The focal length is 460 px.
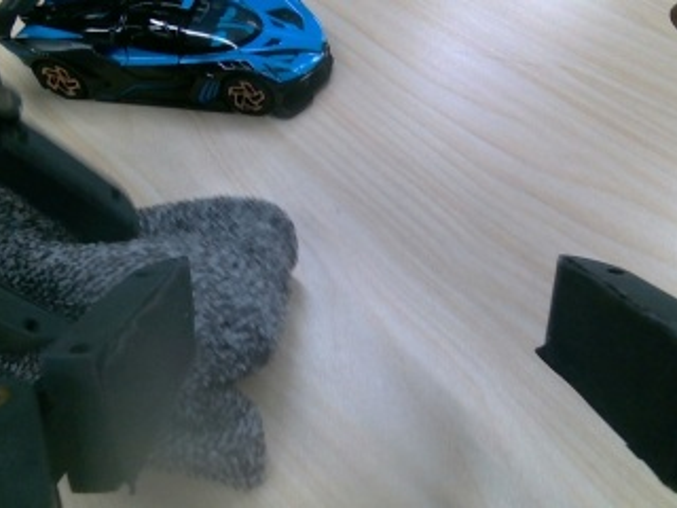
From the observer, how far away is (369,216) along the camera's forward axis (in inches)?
7.22

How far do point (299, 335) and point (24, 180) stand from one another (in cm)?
9.4

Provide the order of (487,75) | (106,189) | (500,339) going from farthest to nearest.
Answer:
(487,75)
(500,339)
(106,189)

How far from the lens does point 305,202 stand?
0.187 m

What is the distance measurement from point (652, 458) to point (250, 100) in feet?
0.624

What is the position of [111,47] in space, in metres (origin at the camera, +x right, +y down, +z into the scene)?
(-0.101, -0.092, 0.201)

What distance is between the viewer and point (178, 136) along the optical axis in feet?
0.678

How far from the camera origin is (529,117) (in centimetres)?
21.2

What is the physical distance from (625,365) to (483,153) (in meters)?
0.141

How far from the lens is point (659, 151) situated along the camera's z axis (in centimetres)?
20.0

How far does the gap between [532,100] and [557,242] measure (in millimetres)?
80

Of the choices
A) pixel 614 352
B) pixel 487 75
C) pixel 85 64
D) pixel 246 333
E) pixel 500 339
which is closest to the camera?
pixel 614 352

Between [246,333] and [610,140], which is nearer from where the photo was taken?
[246,333]

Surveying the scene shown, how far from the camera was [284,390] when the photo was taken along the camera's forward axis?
0.148 m

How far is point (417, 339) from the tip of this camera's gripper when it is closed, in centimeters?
5.4

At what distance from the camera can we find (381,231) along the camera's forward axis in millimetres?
180

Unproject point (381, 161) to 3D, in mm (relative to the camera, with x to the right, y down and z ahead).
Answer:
(19, -40, 198)

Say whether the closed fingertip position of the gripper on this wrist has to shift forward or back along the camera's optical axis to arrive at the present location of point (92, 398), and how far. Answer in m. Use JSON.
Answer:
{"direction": "back", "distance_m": 0.057}

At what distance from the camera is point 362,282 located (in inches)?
6.63

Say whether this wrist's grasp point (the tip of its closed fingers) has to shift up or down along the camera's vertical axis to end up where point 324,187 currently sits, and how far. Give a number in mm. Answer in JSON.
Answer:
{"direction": "up", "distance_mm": 34}

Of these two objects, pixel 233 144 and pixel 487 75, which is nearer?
pixel 233 144

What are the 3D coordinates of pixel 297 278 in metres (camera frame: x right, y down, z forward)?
(-0.015, 0.009, 0.169)

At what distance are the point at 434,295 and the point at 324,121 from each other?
97 millimetres

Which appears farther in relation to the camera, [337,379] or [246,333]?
[337,379]

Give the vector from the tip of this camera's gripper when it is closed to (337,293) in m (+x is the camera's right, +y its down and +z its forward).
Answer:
(-0.007, 0.008, 0.054)

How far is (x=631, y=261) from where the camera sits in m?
0.173

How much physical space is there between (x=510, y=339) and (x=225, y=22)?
0.604 feet
